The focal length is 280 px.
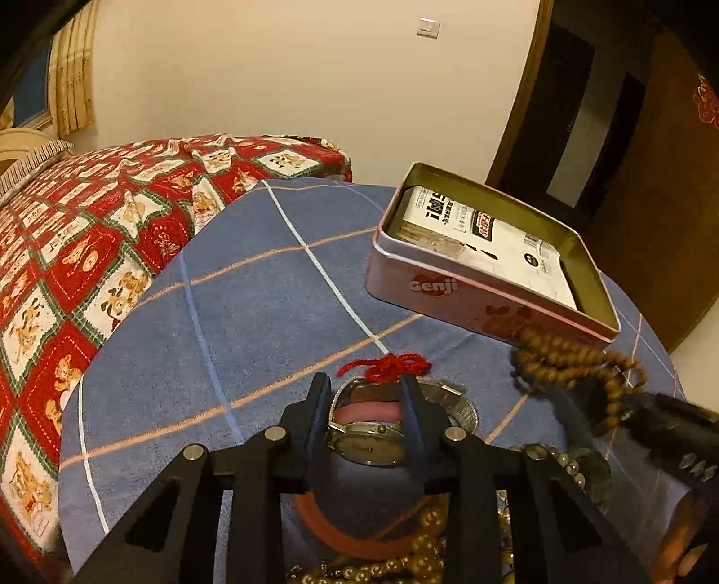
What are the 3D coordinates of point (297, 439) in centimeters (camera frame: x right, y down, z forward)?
(-2.0, 3.9, 7.6)

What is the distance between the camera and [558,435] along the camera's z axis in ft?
0.43

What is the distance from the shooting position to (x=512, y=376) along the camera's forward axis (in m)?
0.16

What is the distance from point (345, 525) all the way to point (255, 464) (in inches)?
2.51

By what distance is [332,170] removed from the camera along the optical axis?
1.333 feet

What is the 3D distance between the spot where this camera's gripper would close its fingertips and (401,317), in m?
0.06

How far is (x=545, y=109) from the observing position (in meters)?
1.69

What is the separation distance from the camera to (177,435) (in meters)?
0.10

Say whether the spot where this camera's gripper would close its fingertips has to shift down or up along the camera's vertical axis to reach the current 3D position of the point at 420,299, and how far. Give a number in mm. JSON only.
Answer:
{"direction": "up", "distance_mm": 41}

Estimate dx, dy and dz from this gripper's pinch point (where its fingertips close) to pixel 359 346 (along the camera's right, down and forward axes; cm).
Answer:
(-0.1, -1.4, 2.6)

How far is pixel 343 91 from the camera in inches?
38.61

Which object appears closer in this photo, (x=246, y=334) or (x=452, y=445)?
(x=452, y=445)

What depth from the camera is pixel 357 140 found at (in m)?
1.16

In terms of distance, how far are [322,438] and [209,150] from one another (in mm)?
451

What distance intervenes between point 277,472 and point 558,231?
1.055 feet

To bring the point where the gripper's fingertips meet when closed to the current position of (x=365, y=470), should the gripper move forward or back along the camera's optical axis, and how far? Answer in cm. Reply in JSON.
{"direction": "back", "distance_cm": 1.9}

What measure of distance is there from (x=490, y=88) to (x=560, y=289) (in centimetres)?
115.3

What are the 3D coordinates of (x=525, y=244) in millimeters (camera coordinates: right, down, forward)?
(178, -72, 259)

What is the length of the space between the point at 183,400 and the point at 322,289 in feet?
0.36

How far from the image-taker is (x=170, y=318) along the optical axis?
138mm

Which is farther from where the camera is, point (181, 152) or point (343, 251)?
point (181, 152)

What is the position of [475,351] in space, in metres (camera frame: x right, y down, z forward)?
(0.073, 0.027, 0.168)

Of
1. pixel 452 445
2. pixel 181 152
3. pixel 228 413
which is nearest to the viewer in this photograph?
pixel 452 445

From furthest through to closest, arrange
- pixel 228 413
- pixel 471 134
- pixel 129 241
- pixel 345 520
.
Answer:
pixel 471 134, pixel 129 241, pixel 228 413, pixel 345 520

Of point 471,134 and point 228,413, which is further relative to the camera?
point 471,134

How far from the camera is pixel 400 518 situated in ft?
0.32

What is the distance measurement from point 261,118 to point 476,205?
141.2cm
